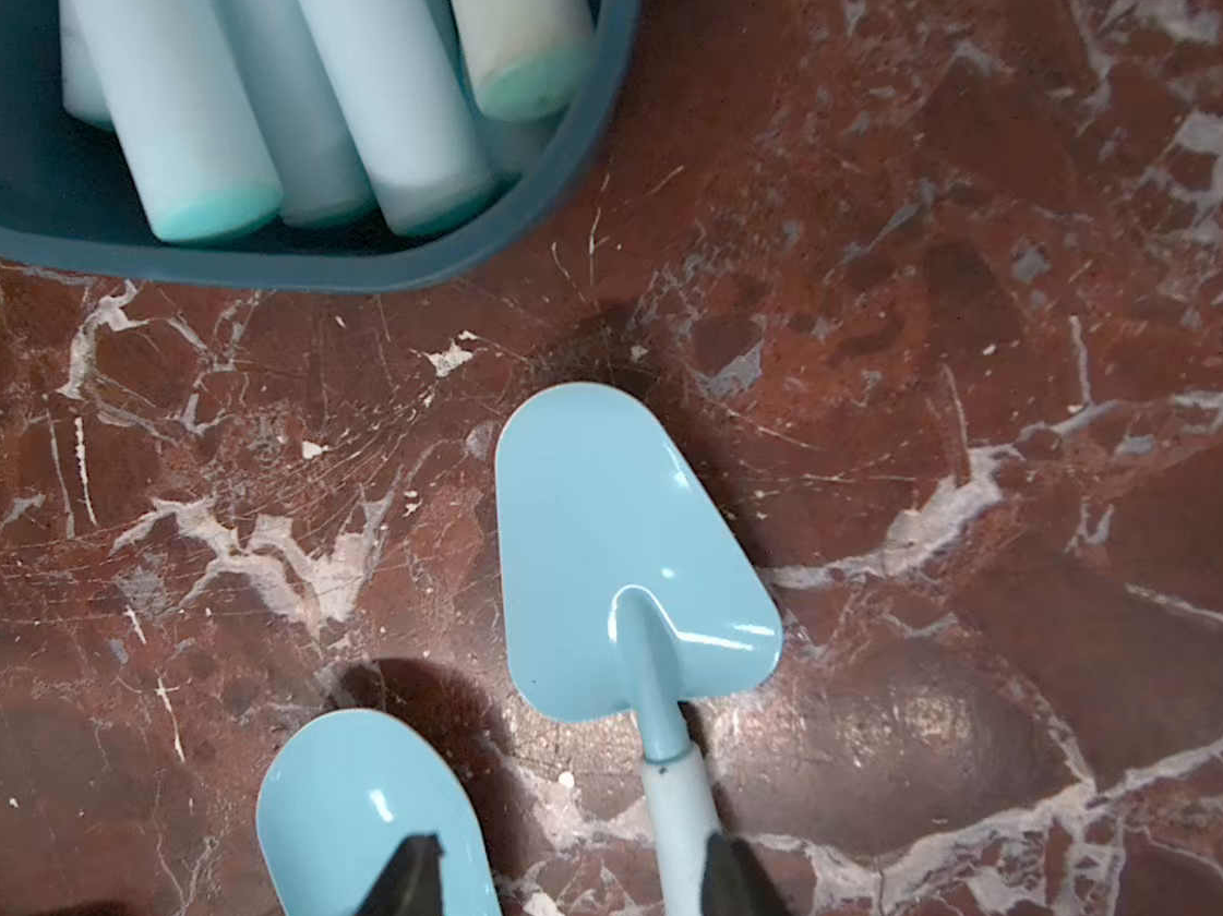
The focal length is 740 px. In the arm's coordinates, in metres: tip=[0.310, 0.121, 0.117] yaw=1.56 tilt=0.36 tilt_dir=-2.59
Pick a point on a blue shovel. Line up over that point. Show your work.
Blue shovel: at (361, 785)
Spot straight below the gripper: (650, 583)
Gap right in the picture: about -0.086 m
Gap up in the picture: about -0.065 m
Picture right, in the arm's axes = (cos(yaw), sin(yaw)) = (cos(1.56), sin(1.56)) = (0.011, 1.000)
Picture up, in the arm's axes = (-sin(yaw), cos(yaw)) = (-1.000, 0.011)
Move = gap right * picture right + gap up * picture up = -0.086 * (0.011, 1.000) + (-0.065) * (-1.000, 0.011) = (0.064, -0.087) m
Target = tip + move = (0.310, 0.121) + (0.064, -0.087) = (0.374, 0.034) m
Distance to move = sqrt(0.064^2 + (-0.087)^2) = 0.108 m
Lined up to begin with (within 0.02 m)? 0.108 >= 0.02, so no
